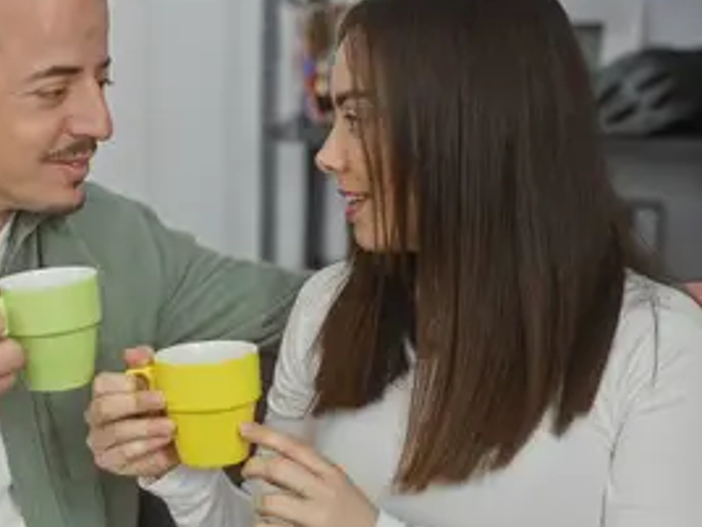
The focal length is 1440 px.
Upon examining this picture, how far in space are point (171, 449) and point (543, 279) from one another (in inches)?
14.3

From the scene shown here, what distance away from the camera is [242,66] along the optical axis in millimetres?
3945

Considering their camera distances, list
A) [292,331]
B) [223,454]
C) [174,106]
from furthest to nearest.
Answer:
1. [174,106]
2. [292,331]
3. [223,454]

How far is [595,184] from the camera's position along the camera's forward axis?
1.33 m

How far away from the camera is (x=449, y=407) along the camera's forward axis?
4.25 feet

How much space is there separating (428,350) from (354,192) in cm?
16

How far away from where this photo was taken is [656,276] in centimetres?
138

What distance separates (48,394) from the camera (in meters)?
1.48

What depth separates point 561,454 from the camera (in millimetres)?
1275

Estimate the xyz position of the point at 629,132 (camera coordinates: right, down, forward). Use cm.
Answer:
(62, -29, 333)

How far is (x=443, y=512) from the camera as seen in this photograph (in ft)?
4.31

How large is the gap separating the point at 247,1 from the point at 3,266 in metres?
2.47

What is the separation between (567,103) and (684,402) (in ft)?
0.92

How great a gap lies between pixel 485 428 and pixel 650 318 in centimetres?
17

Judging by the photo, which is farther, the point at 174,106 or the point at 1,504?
the point at 174,106

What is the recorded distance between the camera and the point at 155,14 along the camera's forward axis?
393cm

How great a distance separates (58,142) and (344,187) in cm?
33

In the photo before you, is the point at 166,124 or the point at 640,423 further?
the point at 166,124

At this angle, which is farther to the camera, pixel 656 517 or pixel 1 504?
pixel 1 504

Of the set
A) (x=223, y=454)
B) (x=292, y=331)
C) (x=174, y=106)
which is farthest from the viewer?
(x=174, y=106)

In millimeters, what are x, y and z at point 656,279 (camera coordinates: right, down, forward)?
(282, 15, 1371)

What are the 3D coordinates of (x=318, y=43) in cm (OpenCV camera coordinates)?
(-8, -53, 350)

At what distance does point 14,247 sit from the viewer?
152cm
